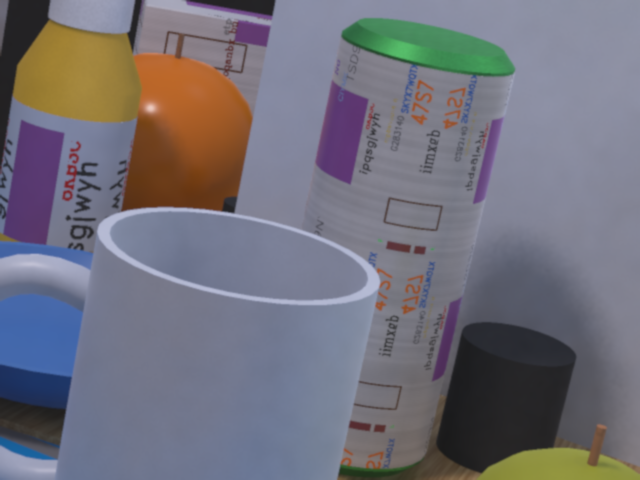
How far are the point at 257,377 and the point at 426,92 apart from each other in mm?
132

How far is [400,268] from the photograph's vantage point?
528 millimetres

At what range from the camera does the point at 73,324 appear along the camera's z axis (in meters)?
0.616

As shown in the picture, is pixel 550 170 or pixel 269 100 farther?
pixel 269 100

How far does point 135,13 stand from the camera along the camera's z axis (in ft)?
6.252

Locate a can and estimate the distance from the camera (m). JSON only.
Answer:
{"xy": [406, 211], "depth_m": 0.523}

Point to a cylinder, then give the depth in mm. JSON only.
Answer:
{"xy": [503, 394], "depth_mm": 566}

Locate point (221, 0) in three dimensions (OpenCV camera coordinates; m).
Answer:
(-0.102, -0.248, 1.859)

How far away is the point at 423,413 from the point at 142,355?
0.511 feet

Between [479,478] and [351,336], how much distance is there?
5.4cm

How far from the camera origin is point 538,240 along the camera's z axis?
611mm

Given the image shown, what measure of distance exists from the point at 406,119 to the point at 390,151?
1.1 centimetres

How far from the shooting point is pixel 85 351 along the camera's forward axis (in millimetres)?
433

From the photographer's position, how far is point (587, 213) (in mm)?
601

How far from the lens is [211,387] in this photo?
1.356 ft

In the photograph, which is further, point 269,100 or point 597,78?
point 269,100

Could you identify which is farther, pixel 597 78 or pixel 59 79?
pixel 59 79

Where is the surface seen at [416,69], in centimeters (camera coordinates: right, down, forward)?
(2.7, -4.9, 51.2)

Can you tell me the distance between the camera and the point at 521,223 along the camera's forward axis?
613mm
